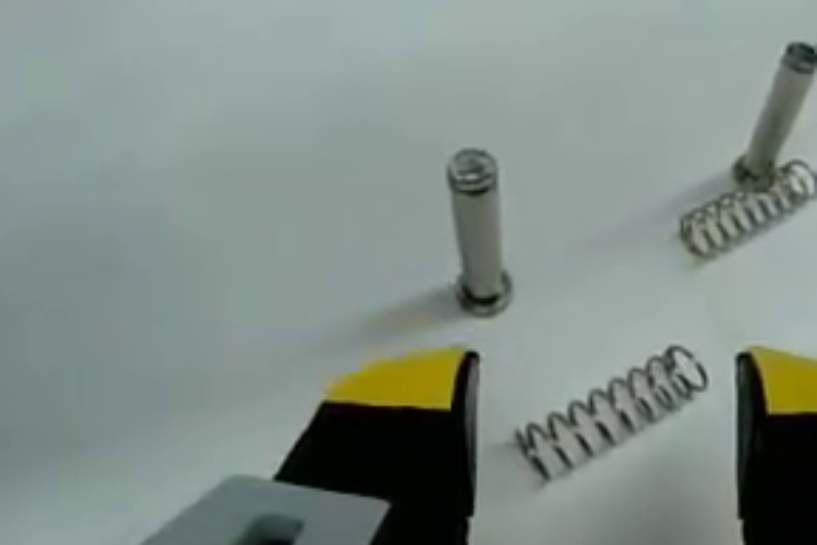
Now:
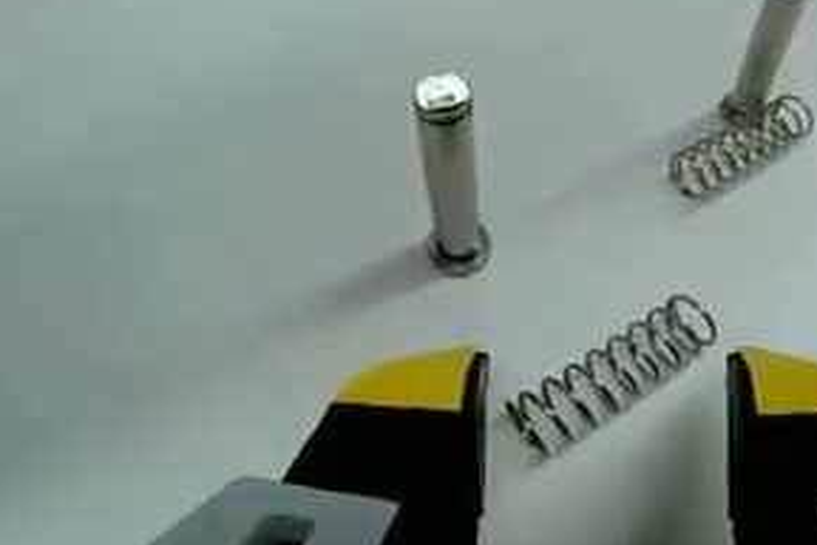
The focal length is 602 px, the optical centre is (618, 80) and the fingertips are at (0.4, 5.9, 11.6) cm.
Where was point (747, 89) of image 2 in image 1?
[759, 153]
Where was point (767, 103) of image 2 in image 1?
[777, 168]
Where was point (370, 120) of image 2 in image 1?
[403, 169]
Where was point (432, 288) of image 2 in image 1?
[456, 325]
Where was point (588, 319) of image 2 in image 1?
[595, 361]
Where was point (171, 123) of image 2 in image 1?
[213, 159]
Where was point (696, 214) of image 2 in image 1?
[702, 270]
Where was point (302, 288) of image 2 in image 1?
[326, 319]
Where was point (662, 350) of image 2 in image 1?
[658, 394]
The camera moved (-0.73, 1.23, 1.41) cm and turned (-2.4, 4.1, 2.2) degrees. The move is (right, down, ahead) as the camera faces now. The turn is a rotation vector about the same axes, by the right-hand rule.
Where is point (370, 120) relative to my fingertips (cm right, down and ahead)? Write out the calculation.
Match in image 1: (403, 169)
Lens distortion: small
Corrected for the turn = (403, 169) rotated by (2.4, -4.1, -2.2) degrees = (358, 155)
Disparity in y = 155 − 120 = 35 px
Pixels from centre = 155 − 80 = 75 px
Depth = (focal length × move down − pixels from centre × move ahead) ÷ disparity = (602 × 1.23 − 75 × 1.41) ÷ 35 = (740.46 − 105.75) ÷ 35 = 634.71 ÷ 35 = 18.1 cm
Right of the camera ≈ -8.0 cm
Down from the camera ≈ 1.3 cm
From the fingertips = (right, down, depth) − fingertips = (-8.0, 1.3, 18.1) − (0.4, 5.9, 11.6) = (-8.4, -4.6, 6.5) cm
Would closing now pinch that exact spot? no
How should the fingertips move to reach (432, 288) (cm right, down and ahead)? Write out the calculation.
Match in image 1: (456, 325)
Lens distortion: too large to triangulate
Depth ≈ 14.4 cm
Right of the camera ≈ -4.8 cm
Down from the camera ≈ 5.4 cm
From the fingertips = (right, down, depth) − fingertips = (-4.8, 5.4, 14.4) − (0.4, 5.9, 11.6) = (-5.2, -0.5, 2.8) cm
Would closing now pinch that exact spot? no
